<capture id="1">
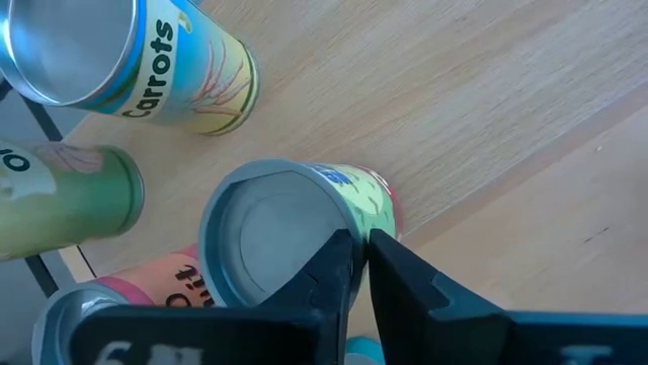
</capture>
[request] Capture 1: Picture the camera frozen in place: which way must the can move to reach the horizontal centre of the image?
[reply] right
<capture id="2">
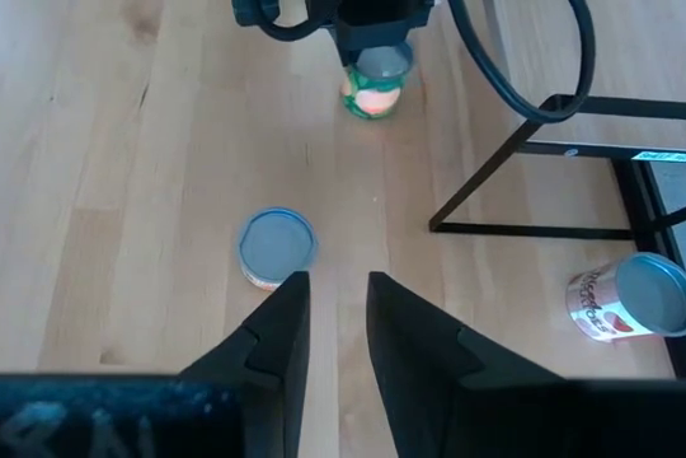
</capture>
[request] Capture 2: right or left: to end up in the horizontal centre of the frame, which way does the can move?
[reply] left
